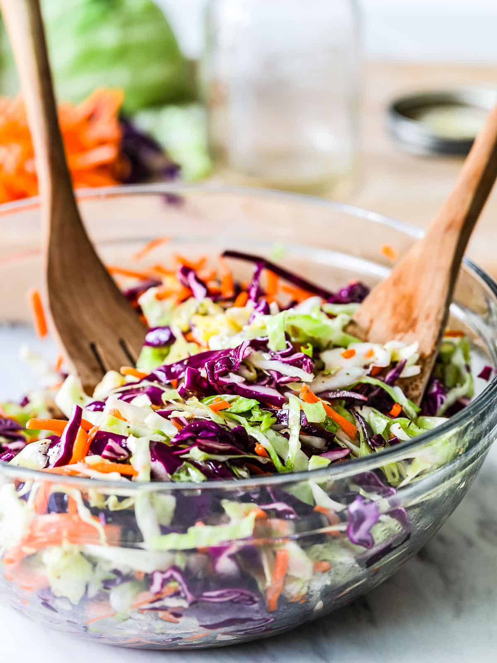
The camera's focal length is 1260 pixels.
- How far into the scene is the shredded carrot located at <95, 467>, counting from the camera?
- 594 millimeters
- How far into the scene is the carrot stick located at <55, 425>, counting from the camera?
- 635 millimeters
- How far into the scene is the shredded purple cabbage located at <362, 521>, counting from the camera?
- 575 millimeters
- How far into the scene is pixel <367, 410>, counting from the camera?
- 669 millimeters
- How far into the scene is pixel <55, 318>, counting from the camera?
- 790 millimeters
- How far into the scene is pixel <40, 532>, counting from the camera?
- 567 millimeters
